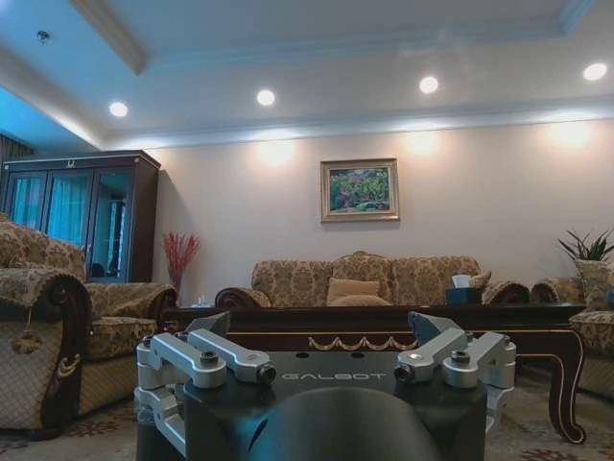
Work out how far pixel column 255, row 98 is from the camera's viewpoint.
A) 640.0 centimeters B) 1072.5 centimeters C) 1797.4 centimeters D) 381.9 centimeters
D
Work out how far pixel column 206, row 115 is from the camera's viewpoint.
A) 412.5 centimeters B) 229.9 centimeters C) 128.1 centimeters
A
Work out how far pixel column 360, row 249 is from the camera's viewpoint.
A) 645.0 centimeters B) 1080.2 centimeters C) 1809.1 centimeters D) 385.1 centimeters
D
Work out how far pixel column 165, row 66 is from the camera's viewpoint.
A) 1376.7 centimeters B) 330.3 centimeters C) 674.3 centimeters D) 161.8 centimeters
B
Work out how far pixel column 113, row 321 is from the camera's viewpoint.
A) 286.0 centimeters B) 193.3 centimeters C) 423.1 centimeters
B
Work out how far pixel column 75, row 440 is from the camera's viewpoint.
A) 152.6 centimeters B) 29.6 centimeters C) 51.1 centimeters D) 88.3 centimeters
A
